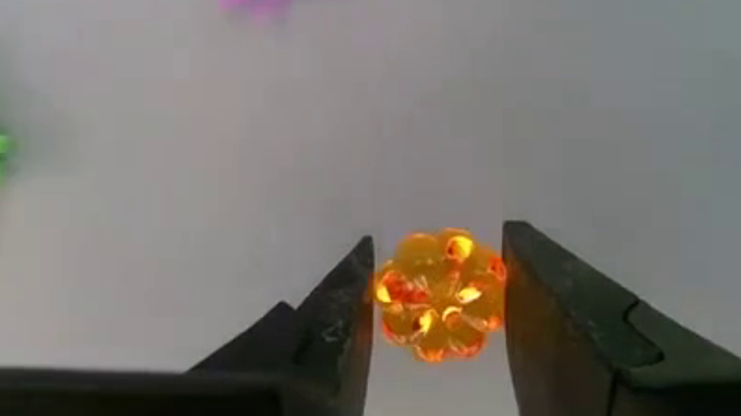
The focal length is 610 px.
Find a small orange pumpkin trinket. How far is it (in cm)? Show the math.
Location: (437, 297)
Edge pixels: (440, 232), (440, 360)
Span in the image = 360 - 232 = 128 px
Physical span ≈ 2.2 cm
Distance = focal length · physical span / span in the image = 610 · 2.2 / 128 = 10.5 cm
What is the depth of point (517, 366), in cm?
8.5
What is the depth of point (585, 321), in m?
0.069
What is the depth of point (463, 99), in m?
0.124
